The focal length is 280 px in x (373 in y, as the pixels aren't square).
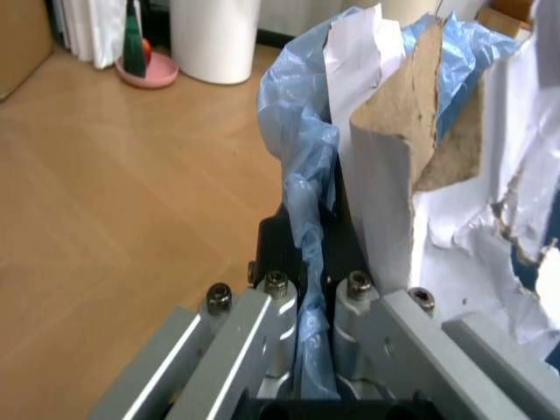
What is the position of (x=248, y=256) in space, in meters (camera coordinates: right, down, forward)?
(-0.063, 0.077, 0.636)

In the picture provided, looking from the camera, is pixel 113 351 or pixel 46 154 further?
pixel 46 154

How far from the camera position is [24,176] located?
0.628 m

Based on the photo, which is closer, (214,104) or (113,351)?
(113,351)

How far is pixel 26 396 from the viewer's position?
0.393m

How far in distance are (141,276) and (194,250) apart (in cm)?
11.2

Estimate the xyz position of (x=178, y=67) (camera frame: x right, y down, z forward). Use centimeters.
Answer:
(-38.7, -42.5, 111.3)

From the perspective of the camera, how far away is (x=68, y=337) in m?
0.451

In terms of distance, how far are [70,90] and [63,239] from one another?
0.510 meters

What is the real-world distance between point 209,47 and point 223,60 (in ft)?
0.208

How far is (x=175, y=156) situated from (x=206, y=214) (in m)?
0.202

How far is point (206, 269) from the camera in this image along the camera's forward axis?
0.590 meters

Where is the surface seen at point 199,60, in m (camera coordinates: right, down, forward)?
(-0.299, -0.438, 1.095)

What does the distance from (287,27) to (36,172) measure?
4.432ft

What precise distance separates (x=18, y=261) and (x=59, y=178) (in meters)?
0.193

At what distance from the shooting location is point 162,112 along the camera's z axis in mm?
924

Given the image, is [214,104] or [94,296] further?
[214,104]

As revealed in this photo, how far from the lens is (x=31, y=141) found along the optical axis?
70.3 centimetres

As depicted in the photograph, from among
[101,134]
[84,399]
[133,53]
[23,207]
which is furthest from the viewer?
[133,53]

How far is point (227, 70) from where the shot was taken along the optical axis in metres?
1.133

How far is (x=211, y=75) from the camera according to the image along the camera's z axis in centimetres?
112.1

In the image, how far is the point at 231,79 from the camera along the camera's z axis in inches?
45.69

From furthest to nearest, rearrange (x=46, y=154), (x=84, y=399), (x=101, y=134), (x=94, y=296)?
1. (x=101, y=134)
2. (x=46, y=154)
3. (x=94, y=296)
4. (x=84, y=399)
